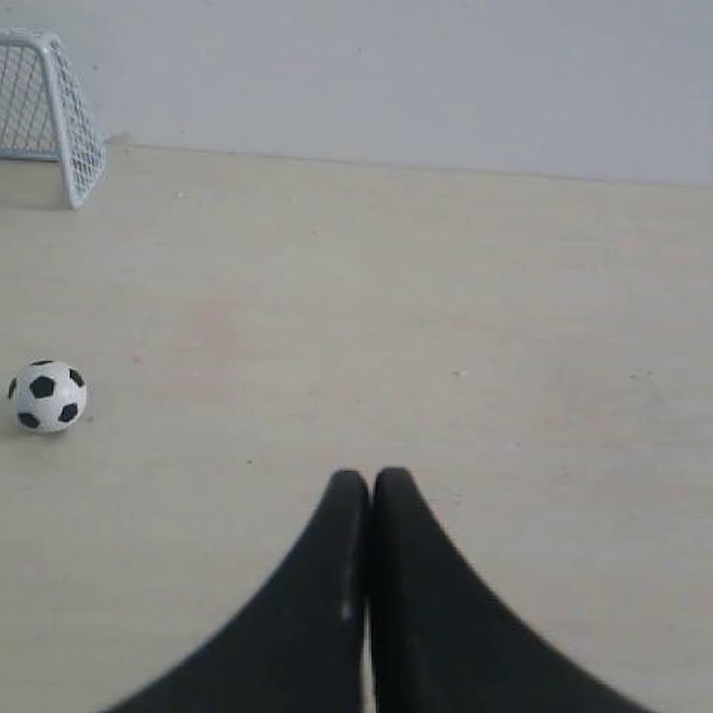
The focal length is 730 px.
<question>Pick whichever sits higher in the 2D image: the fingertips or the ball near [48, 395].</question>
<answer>the ball near [48, 395]</answer>
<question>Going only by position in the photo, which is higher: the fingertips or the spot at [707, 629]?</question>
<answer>the fingertips</answer>
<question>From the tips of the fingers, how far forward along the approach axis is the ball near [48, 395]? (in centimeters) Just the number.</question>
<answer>21.7</answer>
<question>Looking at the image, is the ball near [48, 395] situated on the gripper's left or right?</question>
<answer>left</answer>
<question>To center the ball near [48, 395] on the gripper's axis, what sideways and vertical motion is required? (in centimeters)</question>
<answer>15.4 left, then 8.1 down</answer>
